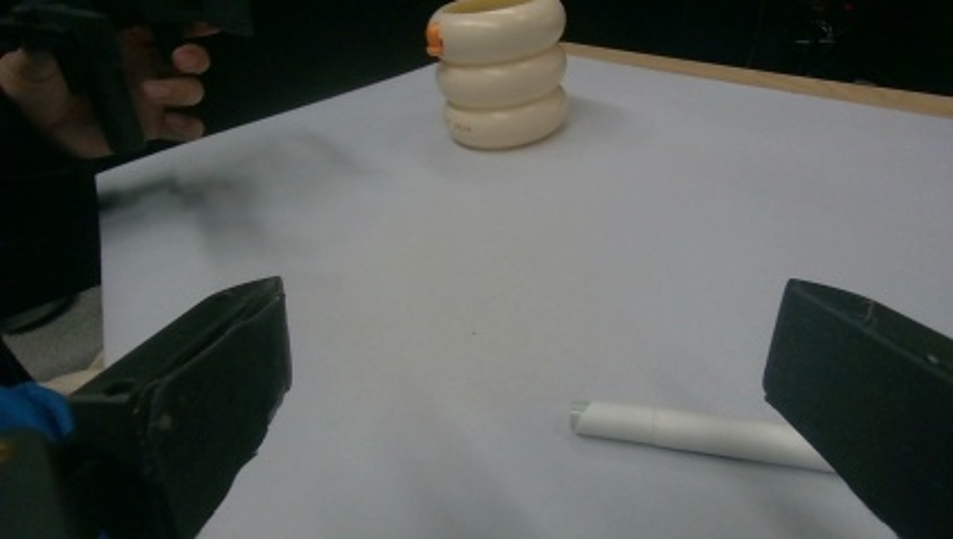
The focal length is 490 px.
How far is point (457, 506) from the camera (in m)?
0.162
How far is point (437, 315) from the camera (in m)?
0.240
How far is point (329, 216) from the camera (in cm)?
33.8
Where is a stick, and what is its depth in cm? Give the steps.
Pixel: (697, 432)
Opposite edges: (700, 452), (705, 416)
Size in pixels = √((705 − 700)² + (452 − 416)²) = 36 px
True size ≈ 1.2 cm
Distance from the camera = focal length × true size / size in pixels = 490 × 1.2 / 36 = 16.3 cm
